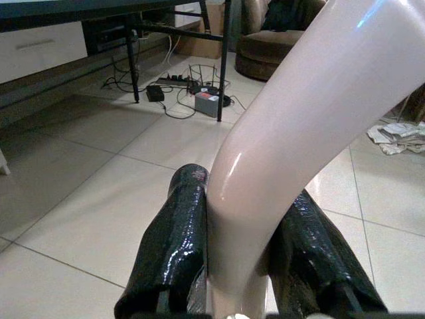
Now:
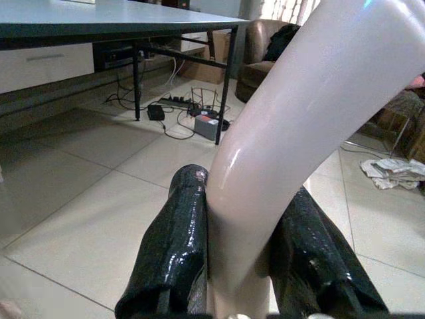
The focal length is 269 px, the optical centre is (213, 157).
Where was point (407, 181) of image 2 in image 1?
[415, 144]
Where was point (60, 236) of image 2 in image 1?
[71, 223]
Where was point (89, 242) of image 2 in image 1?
[100, 226]
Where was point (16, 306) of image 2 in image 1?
[37, 290]
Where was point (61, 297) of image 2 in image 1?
[78, 279]
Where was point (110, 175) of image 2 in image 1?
[114, 159]
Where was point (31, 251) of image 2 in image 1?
[45, 238]
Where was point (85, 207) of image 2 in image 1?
[92, 193]
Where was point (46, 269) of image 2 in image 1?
[60, 254]
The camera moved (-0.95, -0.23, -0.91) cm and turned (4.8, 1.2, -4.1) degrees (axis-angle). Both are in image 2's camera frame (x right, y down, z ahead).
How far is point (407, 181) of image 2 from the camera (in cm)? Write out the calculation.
Same point in image 1: (415, 144)
Lens distortion: small
Without the rotation = (415, 144) rotated by (-4.8, -1.2, 4.1) degrees = (406, 181)
Shift in x = 406 − 407 = -1 px, too small to triangulate
Depth by eye ≈ 131.7 cm
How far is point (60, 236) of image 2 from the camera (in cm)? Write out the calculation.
Same point in image 1: (71, 223)
Lens distortion: small
Without the rotation = (71, 223) rotated by (-4.8, -1.2, 4.1) degrees = (55, 237)
Shift in x = 55 − 60 = -5 px, too small to triangulate
Depth by eye ≈ 82.6 cm
